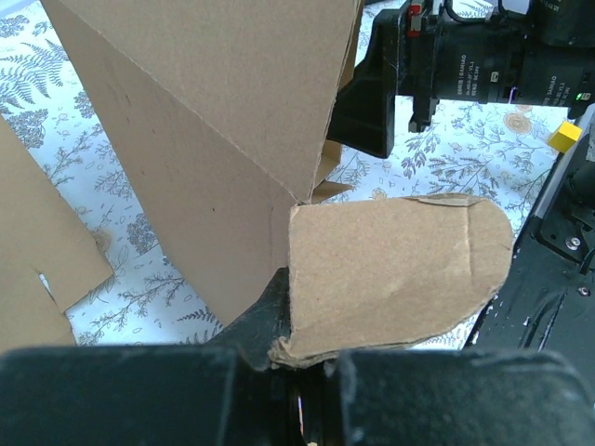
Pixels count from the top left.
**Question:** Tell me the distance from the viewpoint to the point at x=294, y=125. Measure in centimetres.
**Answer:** The camera is 11.8 centimetres from the point at x=294, y=125.

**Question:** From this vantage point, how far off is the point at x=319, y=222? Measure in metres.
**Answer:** Somewhere near 0.089 metres.

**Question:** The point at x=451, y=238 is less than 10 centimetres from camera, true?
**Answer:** Yes.

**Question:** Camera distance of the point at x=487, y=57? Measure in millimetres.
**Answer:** Roughly 266 millimetres.

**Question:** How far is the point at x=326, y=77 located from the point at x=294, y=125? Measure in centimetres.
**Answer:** They're about 1.9 centimetres apart.

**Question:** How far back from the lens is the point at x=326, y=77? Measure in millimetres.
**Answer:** About 104 millimetres.

